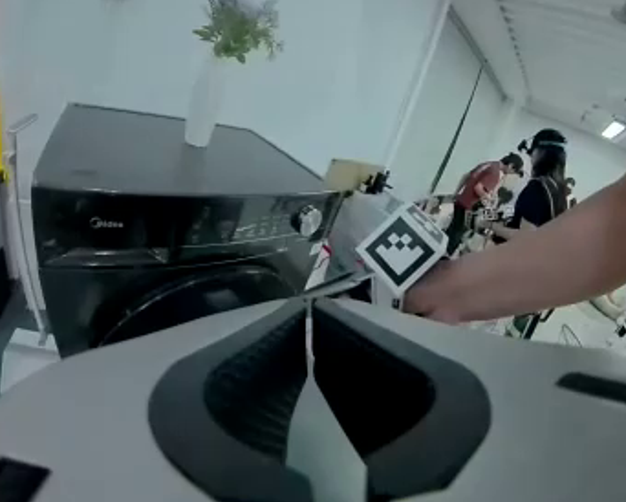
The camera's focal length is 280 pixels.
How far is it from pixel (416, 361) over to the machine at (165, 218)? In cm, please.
41.2cm.
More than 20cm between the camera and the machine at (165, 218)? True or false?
True.
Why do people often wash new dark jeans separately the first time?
Their dye can run onto other clothes.
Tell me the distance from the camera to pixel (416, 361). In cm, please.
7.5cm.
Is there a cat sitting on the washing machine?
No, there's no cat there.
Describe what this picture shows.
A gripper's dark jaws point towards a black washing machine with a vase of flowers on top, while someone's arm reaches in from the right and people stand in the background.
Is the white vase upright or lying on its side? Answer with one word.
Upright
